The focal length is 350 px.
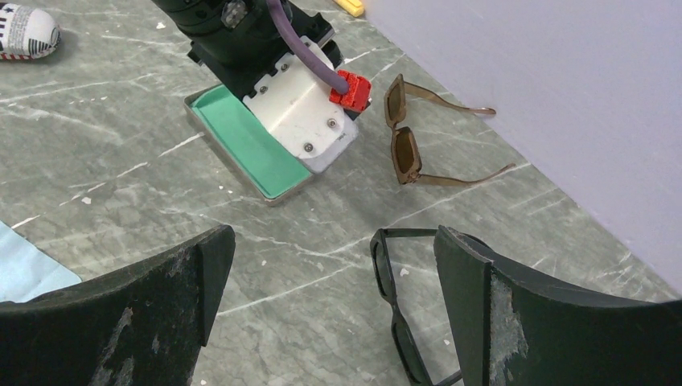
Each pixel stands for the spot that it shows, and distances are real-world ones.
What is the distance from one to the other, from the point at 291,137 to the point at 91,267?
0.237 meters

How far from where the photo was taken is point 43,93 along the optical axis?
0.374 m

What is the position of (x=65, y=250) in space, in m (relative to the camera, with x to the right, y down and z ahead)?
(-0.249, 0.052, 0.305)

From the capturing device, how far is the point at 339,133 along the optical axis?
0.686 feet

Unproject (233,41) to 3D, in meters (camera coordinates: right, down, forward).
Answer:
(-0.070, -0.092, 0.213)

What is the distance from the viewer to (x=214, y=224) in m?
0.344

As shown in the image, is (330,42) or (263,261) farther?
(263,261)

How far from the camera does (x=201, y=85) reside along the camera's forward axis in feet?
1.385

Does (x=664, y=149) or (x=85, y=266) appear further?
(x=664, y=149)

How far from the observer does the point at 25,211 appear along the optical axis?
314mm

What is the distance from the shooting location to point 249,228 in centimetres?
34.9

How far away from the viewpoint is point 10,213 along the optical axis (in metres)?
0.310

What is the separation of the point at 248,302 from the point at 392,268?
0.477 feet

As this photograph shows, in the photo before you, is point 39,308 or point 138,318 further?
point 138,318

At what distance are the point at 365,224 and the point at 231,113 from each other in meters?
0.204

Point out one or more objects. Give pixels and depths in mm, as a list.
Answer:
- case (250, 145): 393 mm
- brown sunglasses (406, 133): 399 mm
- black sunglasses (394, 305): 338 mm

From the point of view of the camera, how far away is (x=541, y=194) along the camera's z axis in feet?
1.478

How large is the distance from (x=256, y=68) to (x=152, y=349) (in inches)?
7.36
